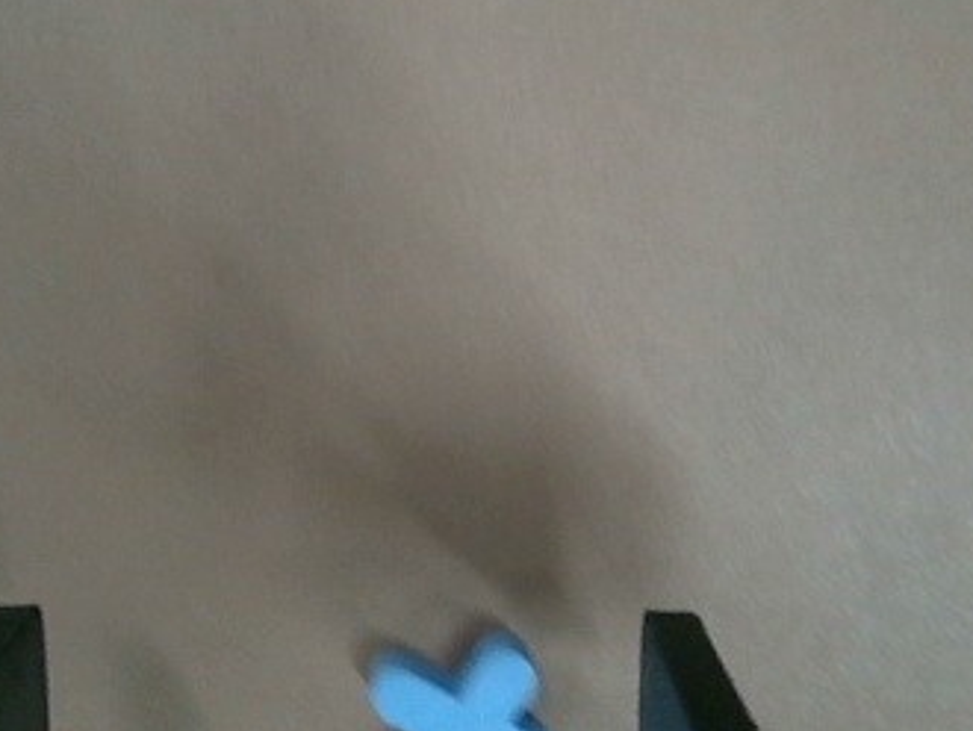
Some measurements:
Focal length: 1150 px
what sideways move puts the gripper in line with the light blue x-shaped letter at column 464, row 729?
right: 0.018 meters
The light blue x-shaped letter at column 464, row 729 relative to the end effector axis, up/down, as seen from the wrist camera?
down: 0.007 meters
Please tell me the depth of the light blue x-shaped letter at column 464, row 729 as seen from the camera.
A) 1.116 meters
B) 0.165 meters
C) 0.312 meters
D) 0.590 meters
B
